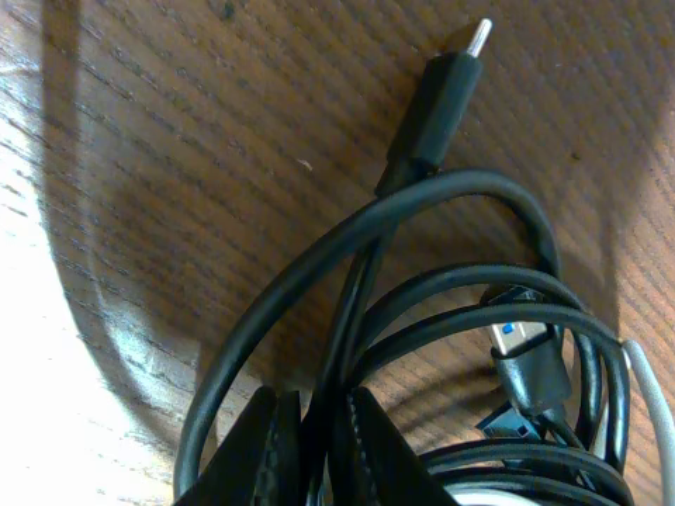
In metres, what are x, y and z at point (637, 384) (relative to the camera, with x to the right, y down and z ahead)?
(0.087, 0.038, 0.136)

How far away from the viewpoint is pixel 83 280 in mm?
77

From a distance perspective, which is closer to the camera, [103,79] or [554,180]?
[103,79]

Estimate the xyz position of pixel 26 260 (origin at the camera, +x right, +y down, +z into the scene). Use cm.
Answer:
(-5.2, 0.1, 7.3)

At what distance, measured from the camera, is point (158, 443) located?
9.6 centimetres

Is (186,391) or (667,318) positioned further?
(667,318)

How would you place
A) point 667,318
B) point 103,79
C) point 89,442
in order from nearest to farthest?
point 103,79
point 89,442
point 667,318

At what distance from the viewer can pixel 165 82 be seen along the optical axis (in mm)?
69

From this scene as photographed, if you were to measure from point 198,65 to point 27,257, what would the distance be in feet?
0.140

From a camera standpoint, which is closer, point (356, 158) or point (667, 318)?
point (356, 158)

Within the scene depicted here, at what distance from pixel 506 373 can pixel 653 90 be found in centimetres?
6.8

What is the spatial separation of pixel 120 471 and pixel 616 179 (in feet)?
0.414

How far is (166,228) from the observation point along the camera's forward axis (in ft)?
0.255

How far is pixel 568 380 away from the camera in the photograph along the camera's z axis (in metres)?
0.114

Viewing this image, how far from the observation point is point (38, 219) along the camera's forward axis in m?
0.071

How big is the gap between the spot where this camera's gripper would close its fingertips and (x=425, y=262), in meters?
0.040

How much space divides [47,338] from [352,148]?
6.5 centimetres

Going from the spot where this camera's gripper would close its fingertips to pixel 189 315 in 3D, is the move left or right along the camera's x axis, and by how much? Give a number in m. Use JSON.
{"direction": "left", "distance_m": 0.022}

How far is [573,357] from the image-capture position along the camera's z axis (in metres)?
0.123

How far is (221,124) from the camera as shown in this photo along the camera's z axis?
0.242 ft

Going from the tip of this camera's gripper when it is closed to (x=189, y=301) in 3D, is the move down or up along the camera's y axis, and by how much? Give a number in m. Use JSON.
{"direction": "up", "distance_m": 0.025}

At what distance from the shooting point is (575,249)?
4.26 inches

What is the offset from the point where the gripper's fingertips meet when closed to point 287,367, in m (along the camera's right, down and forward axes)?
(-0.005, -0.009, 0.002)

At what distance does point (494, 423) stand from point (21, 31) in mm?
128

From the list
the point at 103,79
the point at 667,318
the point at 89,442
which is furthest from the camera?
the point at 667,318

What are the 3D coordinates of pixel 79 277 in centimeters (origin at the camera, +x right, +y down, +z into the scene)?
(-4.5, 0.4, 7.7)
